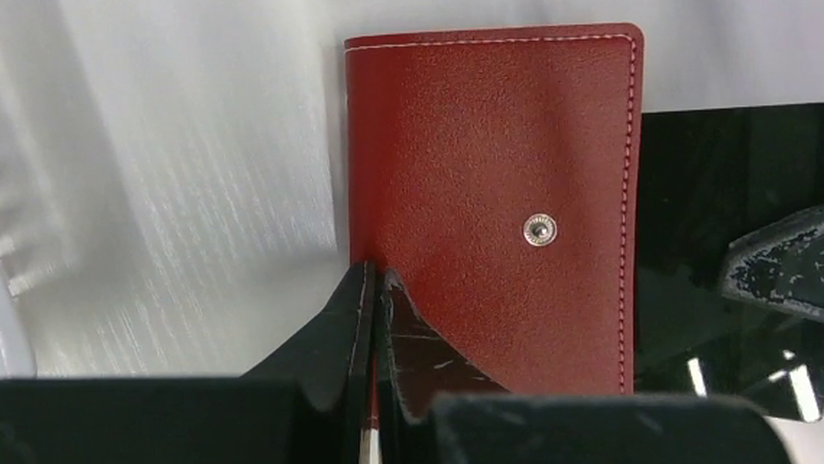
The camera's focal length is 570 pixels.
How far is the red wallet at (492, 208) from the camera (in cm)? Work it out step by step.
Real span ≈ 7.4 cm
Endpoints: (350, 208), (633, 208)
Span in the image = 633 − 350 = 283 px
Distance from the camera = focal length × real span ÷ span in the image = 570 × 7.4 ÷ 283 = 14.9 cm
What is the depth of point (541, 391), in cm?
15.4
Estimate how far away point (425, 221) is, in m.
0.148
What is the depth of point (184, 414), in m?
0.033
